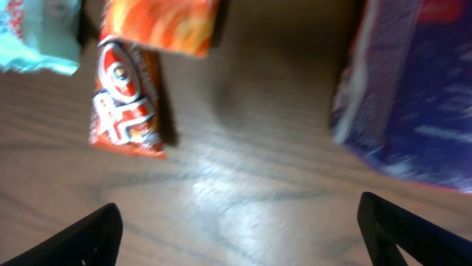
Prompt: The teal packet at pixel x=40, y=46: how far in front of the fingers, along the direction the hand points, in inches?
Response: 2.6

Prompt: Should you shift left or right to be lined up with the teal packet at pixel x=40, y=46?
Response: left

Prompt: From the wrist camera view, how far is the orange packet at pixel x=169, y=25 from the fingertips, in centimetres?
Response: 9.7

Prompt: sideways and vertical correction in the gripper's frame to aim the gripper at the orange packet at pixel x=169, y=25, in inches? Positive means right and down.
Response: (-1.3, -2.8)

